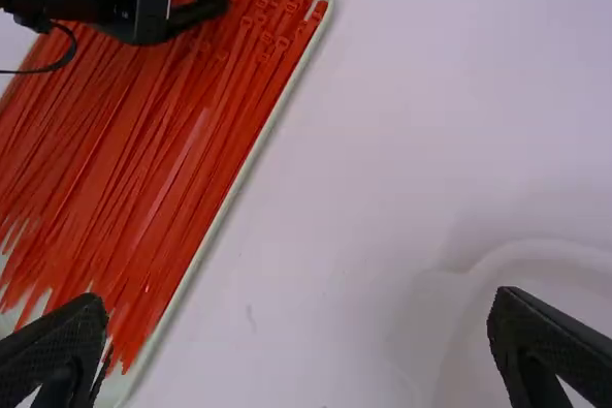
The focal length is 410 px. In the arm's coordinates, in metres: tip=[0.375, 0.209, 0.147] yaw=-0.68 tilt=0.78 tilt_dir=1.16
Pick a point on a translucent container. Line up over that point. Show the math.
Translucent container: pixel (543, 258)
Spot straight below the gripper: (373, 295)
Offset right in the image ≈ 0.094 m
Offset up in the image ≈ 0.018 m
Image right, in the arm's axes = (cos(yaw), sin(yaw)) = (cos(-0.68), sin(-0.68)) = (0.778, -0.629)
Image up, in the arm's axes = (-sin(yaw), cos(yaw)) = (0.629, 0.778)
Move = offset right · image right + offset up · image up = 0.094 · (0.778, -0.629) + 0.018 · (0.629, 0.778) = (0.084, -0.045) m
Target = tip + move = (0.375, 0.209) + (0.084, -0.045) = (0.459, 0.164) m
Distance to move = √(0.084² + (-0.045)²) = 0.095 m
Lined up before the move (within 0.02 m)? 0.095 ≥ 0.02, so no
